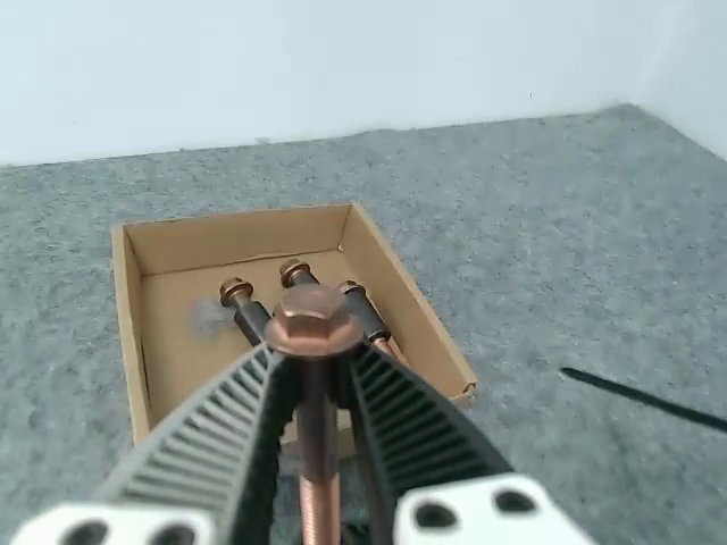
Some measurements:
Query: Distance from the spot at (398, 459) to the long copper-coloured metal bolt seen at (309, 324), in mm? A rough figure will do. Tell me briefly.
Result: About 36 mm.
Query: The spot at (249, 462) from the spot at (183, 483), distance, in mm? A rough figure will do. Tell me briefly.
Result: 11 mm or so.
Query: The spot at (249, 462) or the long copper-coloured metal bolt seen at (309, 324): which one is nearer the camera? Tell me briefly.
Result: That's the spot at (249, 462).
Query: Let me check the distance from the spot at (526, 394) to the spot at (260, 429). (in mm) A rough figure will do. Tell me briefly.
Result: 313 mm
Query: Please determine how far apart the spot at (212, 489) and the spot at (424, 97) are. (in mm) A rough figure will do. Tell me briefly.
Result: Around 606 mm.
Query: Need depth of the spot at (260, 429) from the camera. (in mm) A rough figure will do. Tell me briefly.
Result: Depth: 93 mm.
